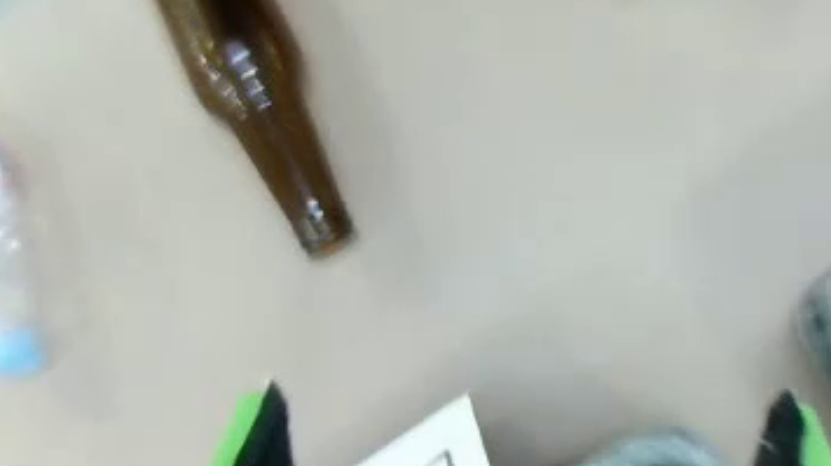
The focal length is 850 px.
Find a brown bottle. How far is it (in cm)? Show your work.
Pixel: (230, 31)
Edge pixels: (196, 90), (293, 49)
Size in pixels = sqrt((293 - 196)^2 + (90 - 49)^2) = 105 px
Actual size: about 4.8 cm
Distance = focal length * actual size / size in pixels = 850 * 4.8 / 105 = 38.9 cm
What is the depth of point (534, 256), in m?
0.384
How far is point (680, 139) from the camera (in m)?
0.380
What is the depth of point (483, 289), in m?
0.386
